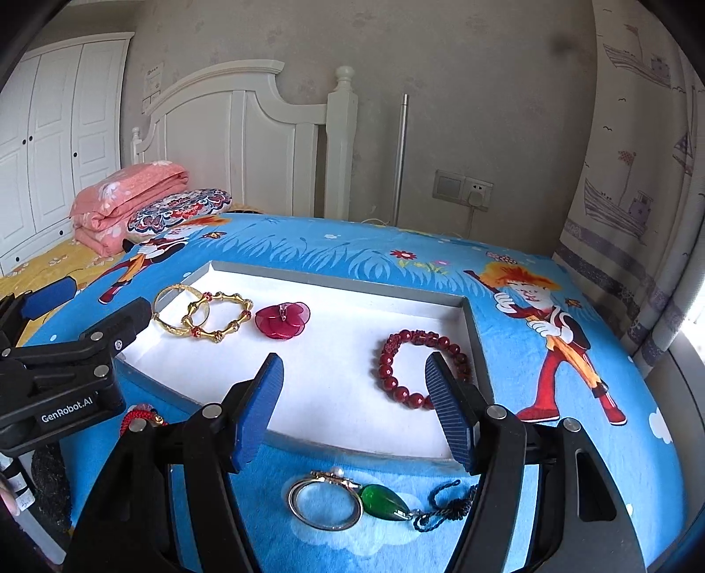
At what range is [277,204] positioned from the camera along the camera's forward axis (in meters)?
0.93

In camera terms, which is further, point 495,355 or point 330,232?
point 330,232

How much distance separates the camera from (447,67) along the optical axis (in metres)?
0.55

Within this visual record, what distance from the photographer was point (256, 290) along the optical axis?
279 mm

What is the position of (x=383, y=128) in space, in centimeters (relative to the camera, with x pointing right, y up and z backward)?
(8.7, 49.2, -71.6)

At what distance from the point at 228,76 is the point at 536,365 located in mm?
1241

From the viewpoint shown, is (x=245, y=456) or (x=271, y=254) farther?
(x=271, y=254)

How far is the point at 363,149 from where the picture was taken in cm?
76.9

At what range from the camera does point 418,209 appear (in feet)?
2.61

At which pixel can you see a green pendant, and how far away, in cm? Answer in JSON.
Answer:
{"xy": [382, 502], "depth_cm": 11.6}

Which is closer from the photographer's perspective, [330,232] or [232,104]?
[330,232]

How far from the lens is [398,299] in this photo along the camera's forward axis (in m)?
0.27

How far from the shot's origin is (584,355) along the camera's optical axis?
0.23m

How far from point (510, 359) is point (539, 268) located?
30.7cm

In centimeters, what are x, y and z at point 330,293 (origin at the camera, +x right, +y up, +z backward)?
(-2.4, -0.2, -27.6)

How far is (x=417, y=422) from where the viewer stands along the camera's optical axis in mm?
169

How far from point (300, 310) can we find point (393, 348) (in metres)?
0.09

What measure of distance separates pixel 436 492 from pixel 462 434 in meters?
0.10
